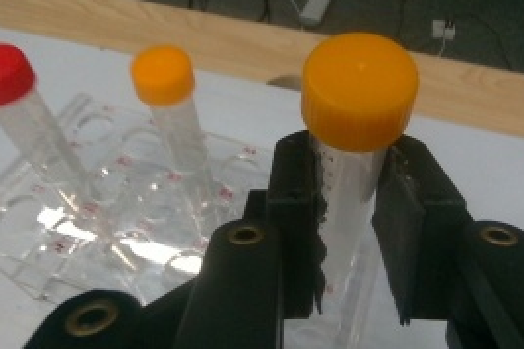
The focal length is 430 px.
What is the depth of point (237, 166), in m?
0.184
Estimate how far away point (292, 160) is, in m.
0.087
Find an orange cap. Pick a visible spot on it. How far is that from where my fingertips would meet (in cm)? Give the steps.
Where the fingertips would meet: pixel (338, 170), depth ≈ 11.2 cm
Orange cap: pixel (359, 75), depth ≈ 6.2 cm
Ahead = object depth - fingertip depth = 6.2 - 11.2 = -5.0 cm
Right of the fingertips ≈ -0.1 cm
Down from the fingertips ≈ -1.7 cm
Straight-line distance = sqrt(ahead^2 + right^2 + down^2) = sqrt((-5.0)^2 + (-0.1)^2 + (-1.7)^2) = 5.3 cm
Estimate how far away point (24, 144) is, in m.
0.156
